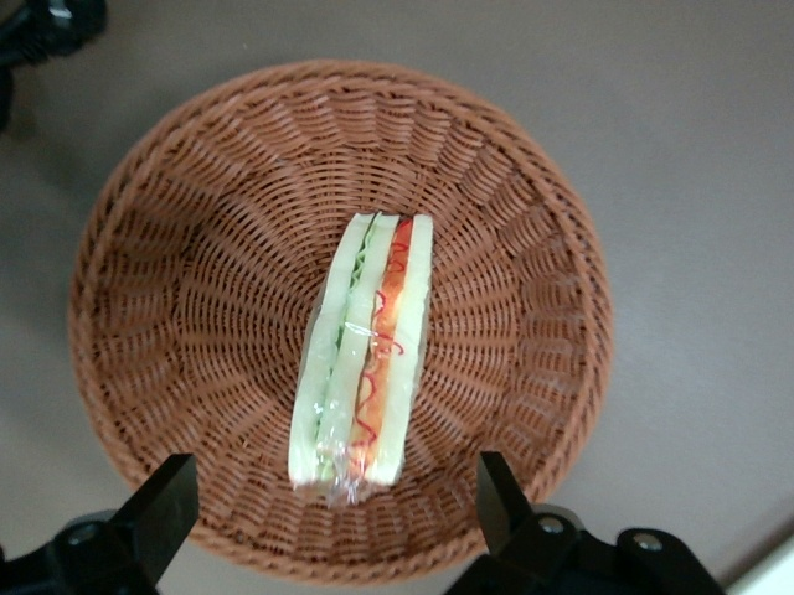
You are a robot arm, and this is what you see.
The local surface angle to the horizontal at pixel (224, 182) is 57 deg.
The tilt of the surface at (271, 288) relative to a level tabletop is 2 deg.
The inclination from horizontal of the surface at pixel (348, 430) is 41 deg.
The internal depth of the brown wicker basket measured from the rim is 4.5 cm.
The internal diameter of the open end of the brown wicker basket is 27.4 cm.
